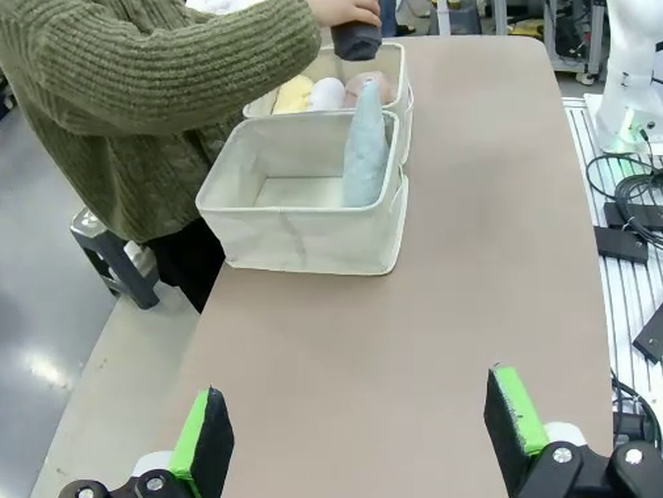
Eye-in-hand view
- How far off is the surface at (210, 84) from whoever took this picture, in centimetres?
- Depth: 48.0 centimetres.
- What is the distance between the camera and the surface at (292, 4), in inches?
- I'd estimate 19.5 inches.
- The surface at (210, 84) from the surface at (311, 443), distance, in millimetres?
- Approximately 438 millimetres.
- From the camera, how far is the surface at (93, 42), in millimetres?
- Close to 441 millimetres.
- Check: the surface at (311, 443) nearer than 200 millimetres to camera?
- No.
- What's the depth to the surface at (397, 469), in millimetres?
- It's about 519 millimetres away.
